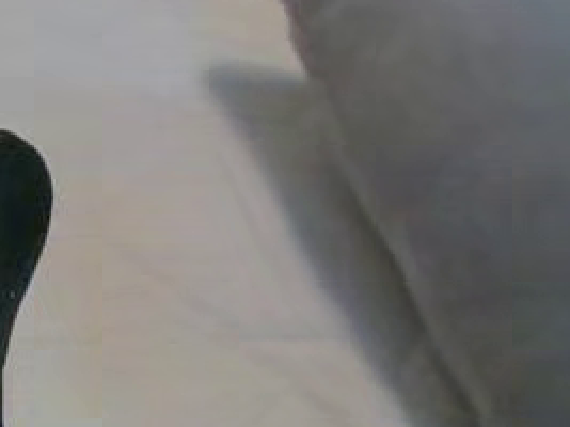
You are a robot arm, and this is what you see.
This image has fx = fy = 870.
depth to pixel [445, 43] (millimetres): 277
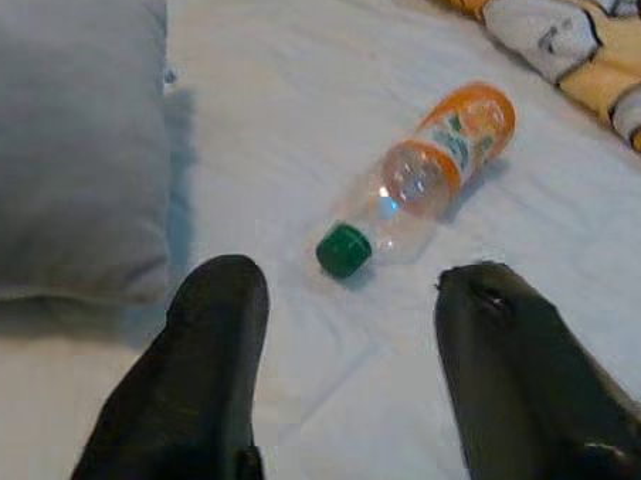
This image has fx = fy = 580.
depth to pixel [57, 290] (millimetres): 298
